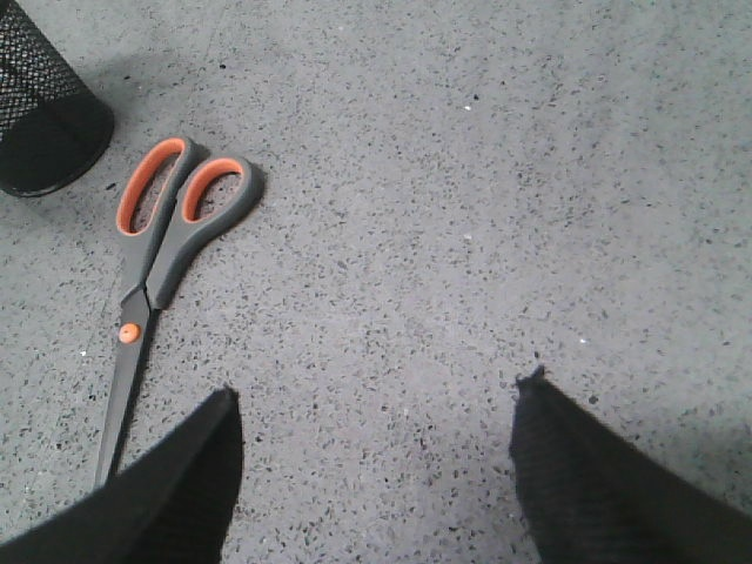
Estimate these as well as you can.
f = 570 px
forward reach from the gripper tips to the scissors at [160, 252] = 18 centimetres
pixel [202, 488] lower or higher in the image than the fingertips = lower
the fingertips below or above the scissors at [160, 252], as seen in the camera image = below
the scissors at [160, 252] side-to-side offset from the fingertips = left: 11 centimetres
